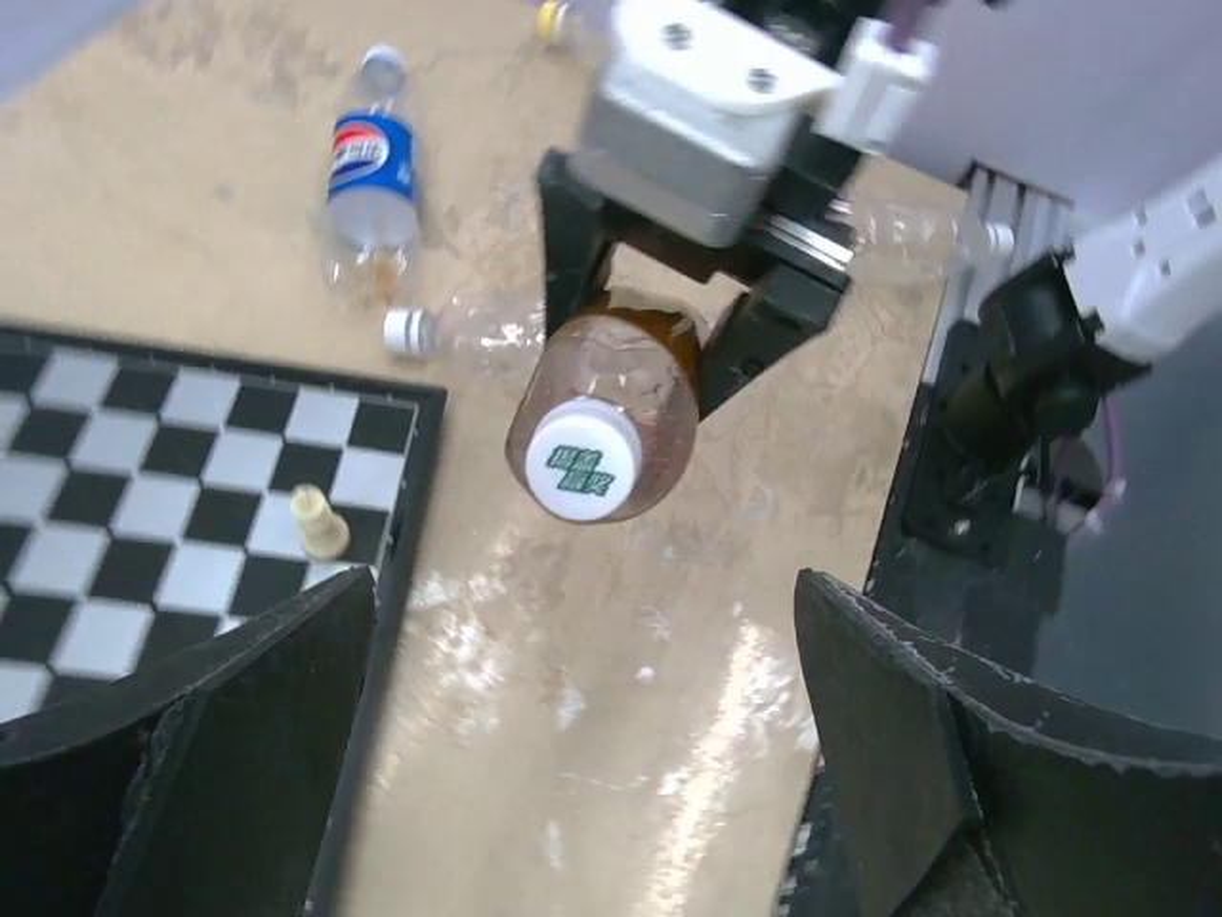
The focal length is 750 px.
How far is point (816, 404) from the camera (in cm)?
53.4
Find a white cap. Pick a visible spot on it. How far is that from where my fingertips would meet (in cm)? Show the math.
Where the fingertips would meet: pixel (581, 587), depth ≈ 14.8 cm
White cap: pixel (583, 453), depth ≈ 19.2 cm
Forward = object depth - fingertip depth = 19.2 - 14.8 = 4.4 cm
Right of the fingertips ≈ -0.2 cm
Down from the fingertips ≈ -2.7 cm
Total distance = √(forward² + right² + down²) = √(4.4² + (-0.2)² + (-2.7)²) = 5.2 cm
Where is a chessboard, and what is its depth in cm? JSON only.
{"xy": [149, 463], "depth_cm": 41.5}
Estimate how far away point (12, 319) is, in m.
0.442
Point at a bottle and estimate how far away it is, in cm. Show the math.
Position in the image: (371, 218)
Opposite edges: (329, 176), (415, 176)
Apparent size = 415 - 329 = 86 px
Real size ≈ 5.6 cm
Depth = focal length · real size / apparent size = 750 · 5.6 / 86 = 48.8 cm
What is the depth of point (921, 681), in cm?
8.8
